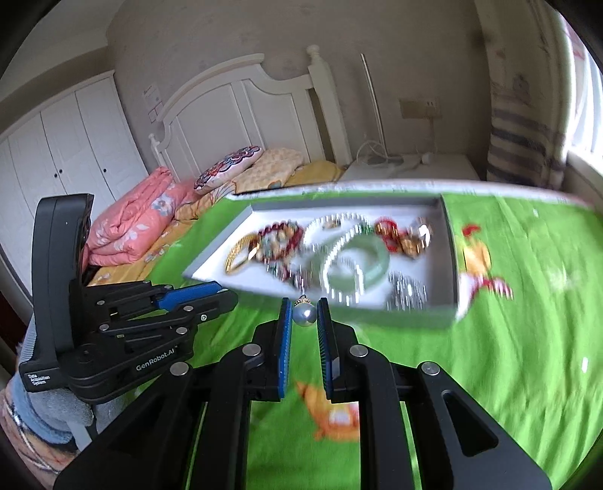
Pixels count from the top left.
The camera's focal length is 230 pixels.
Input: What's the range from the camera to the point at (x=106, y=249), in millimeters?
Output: Depth: 865 mm.
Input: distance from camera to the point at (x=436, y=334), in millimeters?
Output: Around 149 mm.
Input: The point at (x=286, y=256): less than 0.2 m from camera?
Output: no
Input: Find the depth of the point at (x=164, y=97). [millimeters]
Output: 1210 mm or so.
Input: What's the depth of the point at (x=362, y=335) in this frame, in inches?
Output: The point at (x=362, y=335) sits about 6.8 in away.
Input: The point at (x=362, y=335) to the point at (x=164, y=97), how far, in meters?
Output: About 1.915 m apart.
